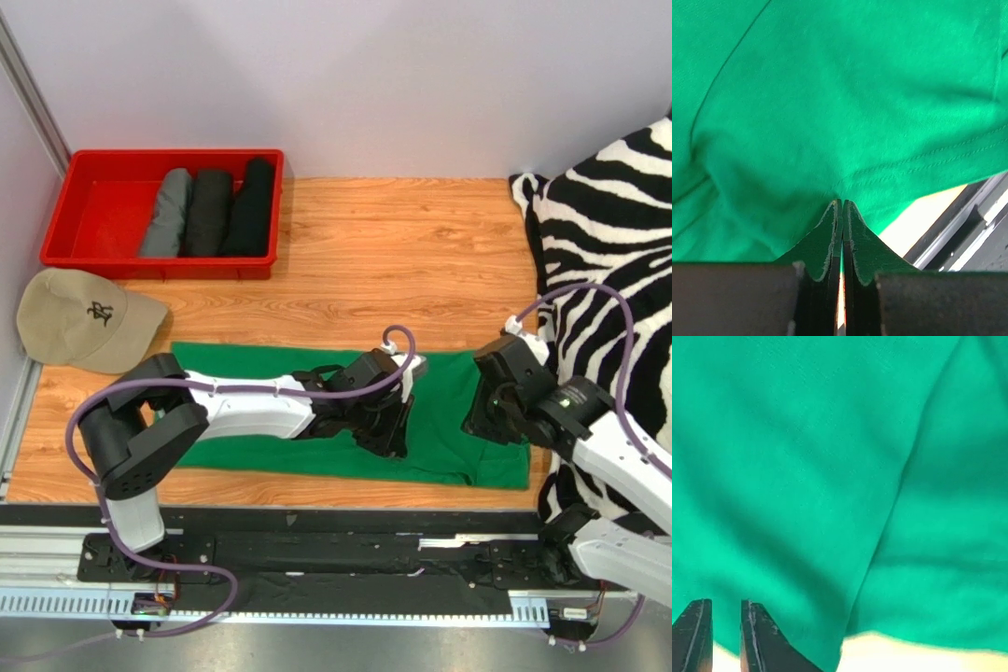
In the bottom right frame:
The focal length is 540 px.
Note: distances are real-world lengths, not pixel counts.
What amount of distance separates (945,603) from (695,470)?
0.110 m

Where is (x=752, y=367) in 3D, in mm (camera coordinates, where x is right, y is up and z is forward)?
(-32, 50, 198)

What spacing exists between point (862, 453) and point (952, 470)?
32 mm

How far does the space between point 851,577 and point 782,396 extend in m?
0.075

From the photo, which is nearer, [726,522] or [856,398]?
[856,398]

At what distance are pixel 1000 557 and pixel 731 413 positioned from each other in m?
0.110

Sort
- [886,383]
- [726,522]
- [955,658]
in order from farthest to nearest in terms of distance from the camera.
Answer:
[955,658], [726,522], [886,383]

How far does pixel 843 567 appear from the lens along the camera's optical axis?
0.217 meters

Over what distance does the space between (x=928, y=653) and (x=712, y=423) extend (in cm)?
13.5

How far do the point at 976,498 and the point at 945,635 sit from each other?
0.185 ft

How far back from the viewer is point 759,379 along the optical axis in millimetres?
200

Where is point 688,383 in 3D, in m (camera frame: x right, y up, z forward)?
(-0.058, 0.046, 0.204)

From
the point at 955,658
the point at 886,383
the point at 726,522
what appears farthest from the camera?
the point at 955,658

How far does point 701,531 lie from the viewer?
8.80 inches

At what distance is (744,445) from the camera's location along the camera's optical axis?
20.9cm

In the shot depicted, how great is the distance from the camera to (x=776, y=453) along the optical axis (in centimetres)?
20.8

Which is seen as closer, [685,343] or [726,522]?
[685,343]

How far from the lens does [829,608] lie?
223 millimetres

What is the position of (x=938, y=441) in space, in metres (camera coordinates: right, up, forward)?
(0.033, 0.022, 0.206)

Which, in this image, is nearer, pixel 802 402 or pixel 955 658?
pixel 802 402

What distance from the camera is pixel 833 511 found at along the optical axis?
212 mm

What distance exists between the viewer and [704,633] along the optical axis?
0.116m

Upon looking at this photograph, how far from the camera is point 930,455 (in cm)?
20.6
